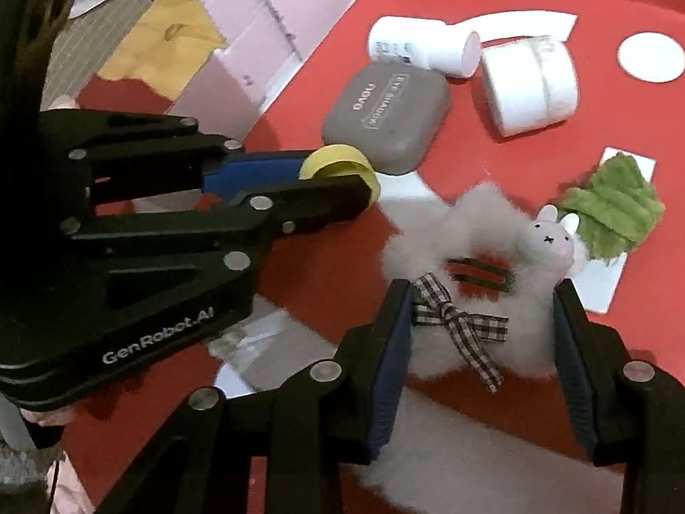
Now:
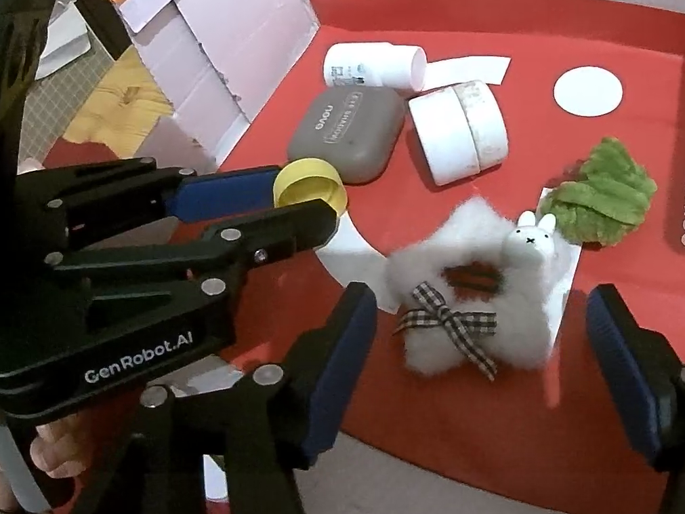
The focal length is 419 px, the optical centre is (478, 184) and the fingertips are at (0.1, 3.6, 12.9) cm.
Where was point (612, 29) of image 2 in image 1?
out of view
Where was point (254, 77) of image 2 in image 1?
[311, 15]
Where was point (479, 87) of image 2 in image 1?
[552, 42]
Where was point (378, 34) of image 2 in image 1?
out of view
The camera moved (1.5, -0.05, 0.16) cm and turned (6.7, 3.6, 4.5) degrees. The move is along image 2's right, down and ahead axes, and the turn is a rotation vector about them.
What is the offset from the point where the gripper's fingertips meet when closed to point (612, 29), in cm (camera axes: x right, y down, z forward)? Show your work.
Match in image 1: out of view, so can't triangulate
Depth ≈ 19.2 cm
Right of the camera ≈ 6.7 cm
Down from the camera ≈ -7.7 cm
From the fingertips = (right, down, depth) - fingertips = (6.7, -7.7, 19.2) - (0.1, 3.6, 12.9) = (6.6, -11.3, 6.3) cm
Between the fingers? no
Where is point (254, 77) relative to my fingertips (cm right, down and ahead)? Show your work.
Match in image 1: (311, 15)
Lens distortion: too large to triangulate
Depth ≈ 21.7 cm
Right of the camera ≈ -13.3 cm
Down from the camera ≈ -6.3 cm
From the fingertips = (right, down, depth) - fingertips = (-13.3, -6.3, 21.7) - (0.1, 3.6, 12.9) = (-13.4, -9.9, 8.8) cm
Between the fingers? no
